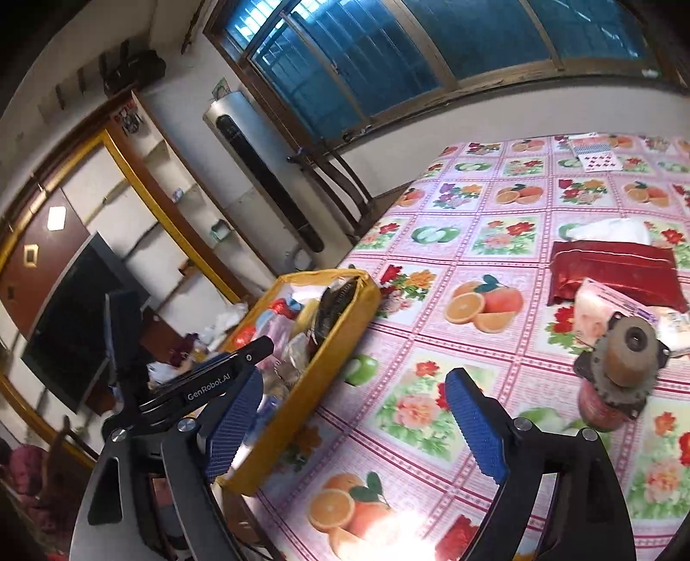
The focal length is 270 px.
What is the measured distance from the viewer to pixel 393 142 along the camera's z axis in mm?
1433

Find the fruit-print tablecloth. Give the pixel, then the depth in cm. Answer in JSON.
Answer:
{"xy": [497, 241], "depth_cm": 31.9}

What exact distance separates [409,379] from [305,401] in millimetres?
113

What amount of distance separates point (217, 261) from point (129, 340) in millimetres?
1981

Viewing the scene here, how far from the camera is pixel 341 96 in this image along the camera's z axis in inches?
58.63

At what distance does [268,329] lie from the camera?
0.315 metres

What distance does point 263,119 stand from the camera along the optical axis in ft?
5.485

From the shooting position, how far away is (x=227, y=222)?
1.833m

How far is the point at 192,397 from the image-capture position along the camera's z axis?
0.462 feet

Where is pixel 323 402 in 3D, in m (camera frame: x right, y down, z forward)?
(-0.033, 0.120, 0.286)

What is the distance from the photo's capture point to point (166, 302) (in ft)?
5.561

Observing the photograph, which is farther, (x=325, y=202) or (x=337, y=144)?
(x=325, y=202)

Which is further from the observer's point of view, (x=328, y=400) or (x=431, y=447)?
(x=328, y=400)

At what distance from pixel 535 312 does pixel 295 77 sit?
229.8 cm

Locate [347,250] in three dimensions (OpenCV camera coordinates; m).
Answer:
(-0.036, -0.395, 2.254)

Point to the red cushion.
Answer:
[612,267]

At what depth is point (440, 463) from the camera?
0.172 metres

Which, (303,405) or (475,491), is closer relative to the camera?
(475,491)

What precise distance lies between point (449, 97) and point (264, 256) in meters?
1.863
